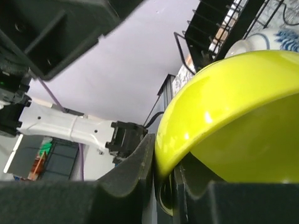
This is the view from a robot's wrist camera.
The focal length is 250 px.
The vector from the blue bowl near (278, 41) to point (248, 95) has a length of nineteen centimetres.
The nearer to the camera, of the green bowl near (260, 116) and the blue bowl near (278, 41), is the green bowl.
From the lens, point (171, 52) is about seventy-six centimetres away.
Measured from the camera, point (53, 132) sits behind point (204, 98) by forty-three centimetres.
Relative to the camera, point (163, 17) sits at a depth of sixty-nine centimetres.
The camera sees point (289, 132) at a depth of fifteen centimetres.
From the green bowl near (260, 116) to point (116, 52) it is sixty-six centimetres.
